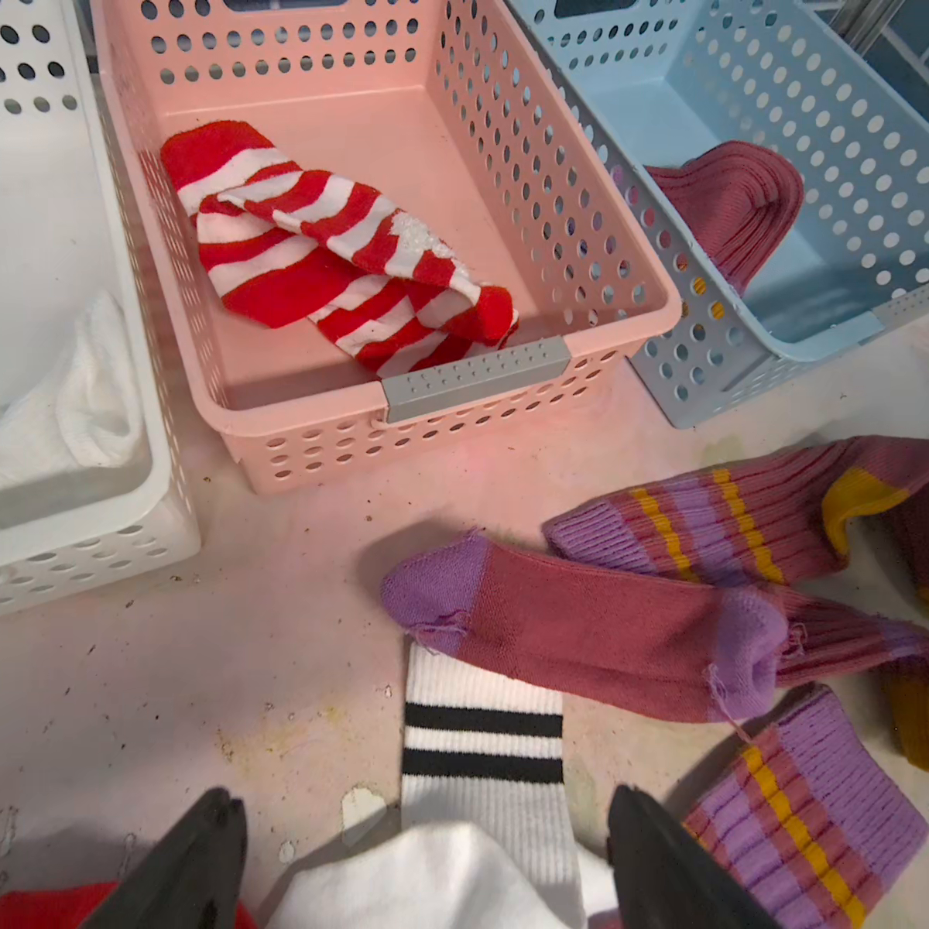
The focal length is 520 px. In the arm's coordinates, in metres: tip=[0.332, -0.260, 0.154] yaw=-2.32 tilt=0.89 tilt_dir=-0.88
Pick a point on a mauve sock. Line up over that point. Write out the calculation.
Mauve sock: at (669, 649)
Spot straight below the gripper: (372, 763)
Gap right in the image ≈ 0.131 m
Gap up in the image ≈ 0.044 m
Image right, in the arm's axes = (cos(yaw), sin(yaw)) = (cos(-2.32), sin(-2.32)) = (-0.681, -0.732)
Image up, in the arm's axes = (-sin(yaw), cos(yaw)) = (0.732, -0.681)
Move = gap right × image right + gap up × image up = 0.131 × (-0.681, -0.732) + 0.044 × (0.732, -0.681) = (-0.057, -0.126) m
New position = tip + move = (0.332, -0.260) + (-0.057, -0.126) = (0.275, -0.386) m
Distance to move = √((-0.057)² + (-0.126)²) = 0.138 m
Lined up before the move (within 0.02 m)? 0.138 ≥ 0.02, so no
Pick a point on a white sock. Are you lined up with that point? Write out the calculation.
White sock: at (482, 724)
Spot straight below the gripper: (372, 763)
Gap right in the image ≈ 0.048 m
Gap up in the image ≈ 0.015 m
Image right, in the arm's axes = (cos(yaw), sin(yaw)) = (cos(-2.32), sin(-2.32)) = (-0.681, -0.732)
Image up, in the arm's axes = (-sin(yaw), cos(yaw)) = (0.732, -0.681)
Move = gap right × image right + gap up × image up = 0.048 × (-0.681, -0.732) + 0.015 × (0.732, -0.681) = (-0.022, -0.045) m
New position = tip + move = (0.332, -0.260) + (-0.022, -0.045) = (0.310, -0.305) m
Distance to move = √((-0.022)² + (-0.045)²) = 0.050 m
Lined up (within 0.02 m)? 0.050 ≥ 0.02, so no
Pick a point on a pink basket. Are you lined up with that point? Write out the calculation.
Pink basket: at (441, 118)
Spot straight below the gripper: (372, 763)
Gap right in the image ≈ 0.032 m
Gap up in the image ≈ 0.394 m
Image right, in the arm's axes = (cos(yaw), sin(yaw)) = (cos(-2.32), sin(-2.32)) = (-0.681, -0.732)
Image up, in the arm's axes = (-sin(yaw), cos(yaw)) = (0.732, -0.681)
Move = gap right × image right + gap up × image up = 0.032 × (-0.681, -0.732) + 0.394 × (0.732, -0.681) = (0.267, -0.292) m
New position = tip + move = (0.332, -0.260) + (0.267, -0.292) = (0.599, -0.552) m
Distance to move = √(0.267² + (-0.292)²) = 0.396 m
Lined up (within 0.02 m)? 0.396 ≥ 0.02, so no
